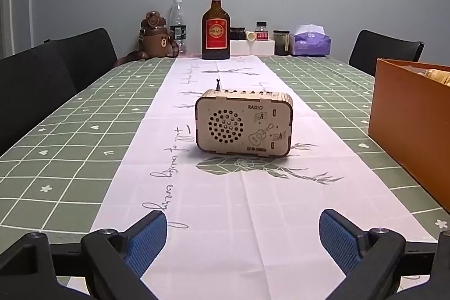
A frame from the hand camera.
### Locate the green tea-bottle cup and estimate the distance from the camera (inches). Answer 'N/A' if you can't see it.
N/A

### small wooden radio visible?
Yes.

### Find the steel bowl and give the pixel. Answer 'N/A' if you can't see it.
N/A

